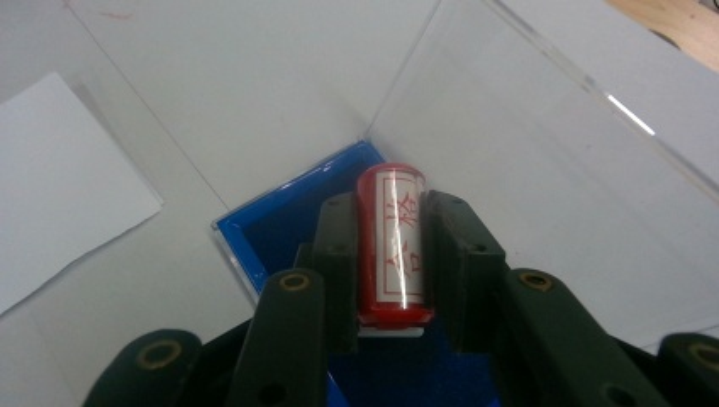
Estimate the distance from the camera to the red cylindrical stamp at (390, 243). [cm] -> 9.0
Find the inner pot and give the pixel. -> Not in this picture.
